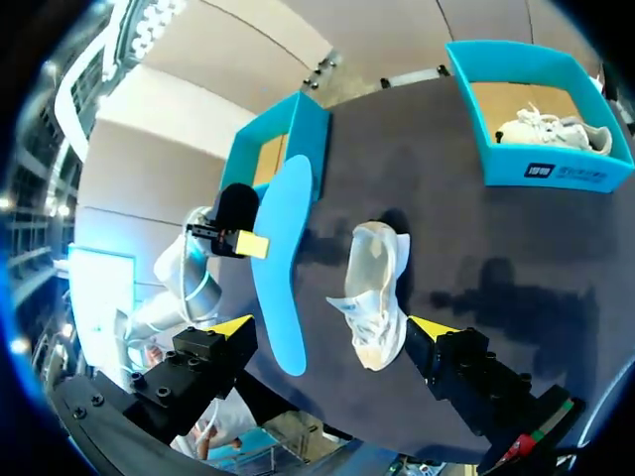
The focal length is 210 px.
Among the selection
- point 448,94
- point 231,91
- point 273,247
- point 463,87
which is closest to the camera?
point 273,247

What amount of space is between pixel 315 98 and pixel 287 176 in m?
2.219

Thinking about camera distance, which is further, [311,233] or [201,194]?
[201,194]

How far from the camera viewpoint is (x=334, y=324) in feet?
1.558

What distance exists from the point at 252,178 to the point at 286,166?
0.619 metres

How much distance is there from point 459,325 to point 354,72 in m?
2.268

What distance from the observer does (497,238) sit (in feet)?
0.961

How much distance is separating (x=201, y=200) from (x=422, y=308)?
6.164 feet

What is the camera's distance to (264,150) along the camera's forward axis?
30.12 inches

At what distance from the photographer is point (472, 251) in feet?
1.050

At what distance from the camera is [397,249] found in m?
0.359

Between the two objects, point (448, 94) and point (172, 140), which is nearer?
point (448, 94)

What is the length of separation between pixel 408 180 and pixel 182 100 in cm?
196.6

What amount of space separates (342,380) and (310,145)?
609mm

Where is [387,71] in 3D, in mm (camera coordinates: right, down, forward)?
(440, -1350, 1181)

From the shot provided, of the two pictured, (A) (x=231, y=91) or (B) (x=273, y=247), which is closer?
(B) (x=273, y=247)

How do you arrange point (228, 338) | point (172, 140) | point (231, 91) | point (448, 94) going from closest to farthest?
point (228, 338), point (448, 94), point (172, 140), point (231, 91)

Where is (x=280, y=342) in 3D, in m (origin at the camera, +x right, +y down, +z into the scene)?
(-0.059, 0.115, 0.219)

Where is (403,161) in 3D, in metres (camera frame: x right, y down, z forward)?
(0.162, -0.186, 0.425)

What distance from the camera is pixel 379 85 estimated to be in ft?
4.552

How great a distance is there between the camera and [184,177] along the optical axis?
1344 millimetres

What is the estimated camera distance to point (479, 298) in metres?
0.299

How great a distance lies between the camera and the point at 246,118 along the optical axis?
1.777 meters
